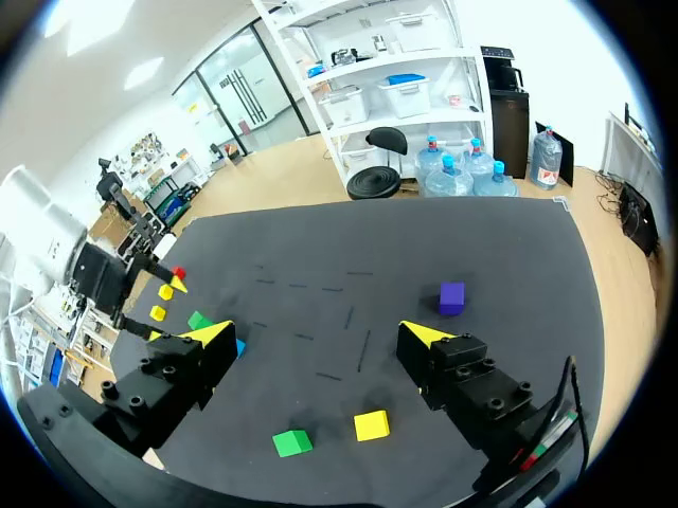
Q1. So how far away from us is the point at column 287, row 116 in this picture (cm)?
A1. I'd estimate 314.4 centimeters.

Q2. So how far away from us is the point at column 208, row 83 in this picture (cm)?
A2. I'd estimate 278.7 centimeters.

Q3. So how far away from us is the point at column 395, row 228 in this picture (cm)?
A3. I'd estimate 37.6 centimeters.

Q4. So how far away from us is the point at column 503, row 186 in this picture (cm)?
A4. I'd estimate 75.7 centimeters.

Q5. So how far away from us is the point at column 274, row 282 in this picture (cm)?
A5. I'd estimate 40.1 centimeters.

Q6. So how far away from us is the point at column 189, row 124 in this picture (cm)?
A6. I'd estimate 345.7 centimeters.

